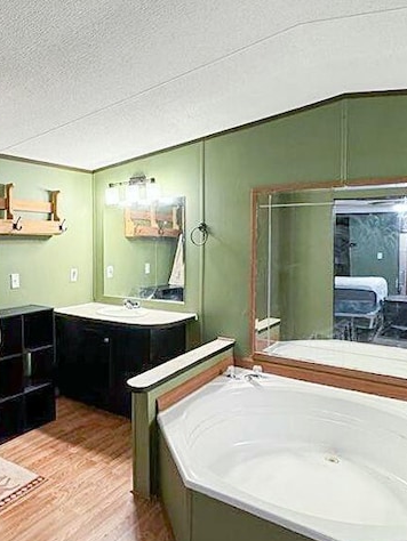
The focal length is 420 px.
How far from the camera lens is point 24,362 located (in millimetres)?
3097

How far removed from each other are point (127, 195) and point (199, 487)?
291cm

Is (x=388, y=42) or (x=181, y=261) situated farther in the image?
(x=181, y=261)

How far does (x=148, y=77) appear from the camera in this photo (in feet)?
7.83

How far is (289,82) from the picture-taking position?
105 inches

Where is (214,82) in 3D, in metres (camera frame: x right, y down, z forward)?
(0.05, -1.09, 2.56)

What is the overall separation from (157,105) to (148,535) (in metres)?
2.57

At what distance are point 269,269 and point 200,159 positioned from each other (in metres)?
1.11

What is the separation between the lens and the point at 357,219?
3.05m

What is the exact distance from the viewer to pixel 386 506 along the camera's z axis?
7.71 ft

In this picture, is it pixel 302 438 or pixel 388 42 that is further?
pixel 302 438

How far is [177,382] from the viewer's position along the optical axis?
266 centimetres

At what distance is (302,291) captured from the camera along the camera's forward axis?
11.0 ft

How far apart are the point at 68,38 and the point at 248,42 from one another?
85 cm

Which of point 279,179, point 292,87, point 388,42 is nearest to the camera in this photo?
point 388,42

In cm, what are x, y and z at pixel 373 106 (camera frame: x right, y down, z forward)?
(106, -103, 293)

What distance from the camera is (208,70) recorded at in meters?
2.38

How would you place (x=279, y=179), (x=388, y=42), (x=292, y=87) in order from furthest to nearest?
(x=279, y=179), (x=292, y=87), (x=388, y=42)

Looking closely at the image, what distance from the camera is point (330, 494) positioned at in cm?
242

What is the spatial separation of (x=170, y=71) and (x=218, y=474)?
93.2 inches

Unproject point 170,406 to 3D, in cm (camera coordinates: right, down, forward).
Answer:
(-21, 85, 257)

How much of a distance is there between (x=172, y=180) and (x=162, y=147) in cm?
30

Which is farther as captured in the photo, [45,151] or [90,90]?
[45,151]
